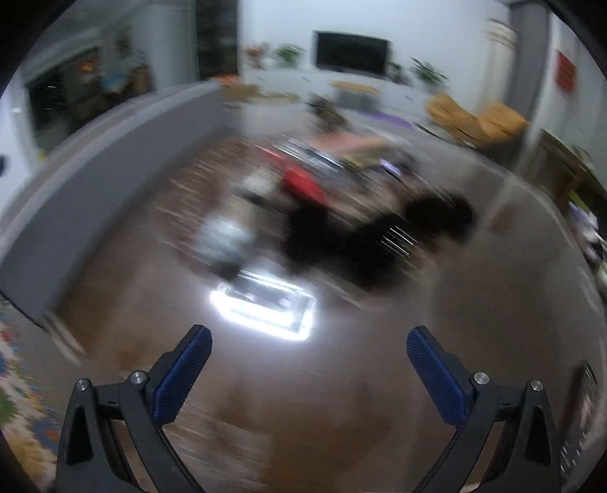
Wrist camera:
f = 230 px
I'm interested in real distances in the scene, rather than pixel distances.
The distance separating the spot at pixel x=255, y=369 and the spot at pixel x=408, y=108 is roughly 2.931 m.
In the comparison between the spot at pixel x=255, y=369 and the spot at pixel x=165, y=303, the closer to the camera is the spot at pixel x=255, y=369.
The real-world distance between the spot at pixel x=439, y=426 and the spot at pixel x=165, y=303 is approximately 0.225 m.
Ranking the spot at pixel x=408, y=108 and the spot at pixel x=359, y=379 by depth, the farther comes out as the spot at pixel x=408, y=108.
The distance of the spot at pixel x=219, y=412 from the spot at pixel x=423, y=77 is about 3.129 m.
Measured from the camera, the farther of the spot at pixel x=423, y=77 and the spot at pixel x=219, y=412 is the spot at pixel x=423, y=77.
